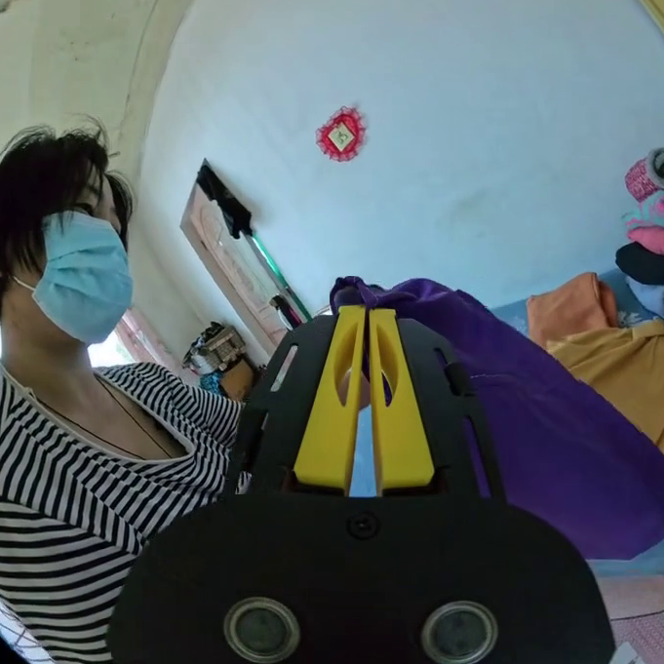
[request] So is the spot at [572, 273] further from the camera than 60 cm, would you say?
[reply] Yes
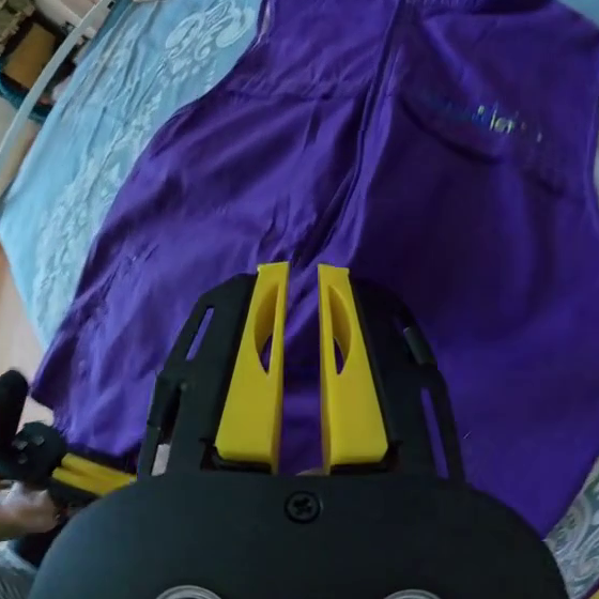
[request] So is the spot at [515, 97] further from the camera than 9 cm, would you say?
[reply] Yes
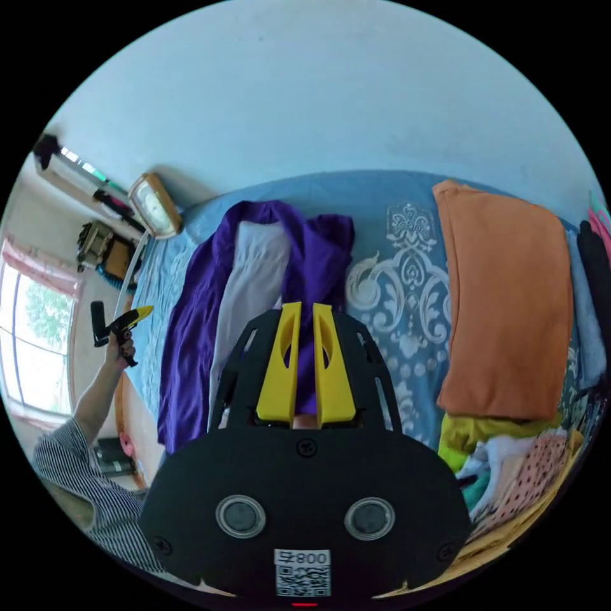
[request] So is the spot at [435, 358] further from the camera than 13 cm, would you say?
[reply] Yes
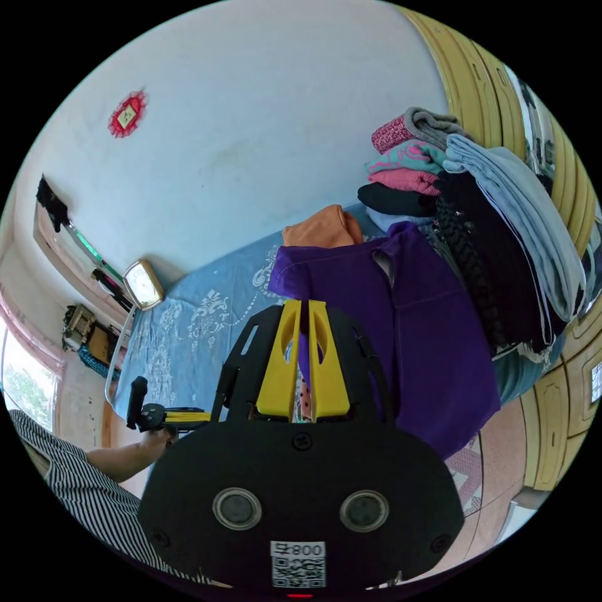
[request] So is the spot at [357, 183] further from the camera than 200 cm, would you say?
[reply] No
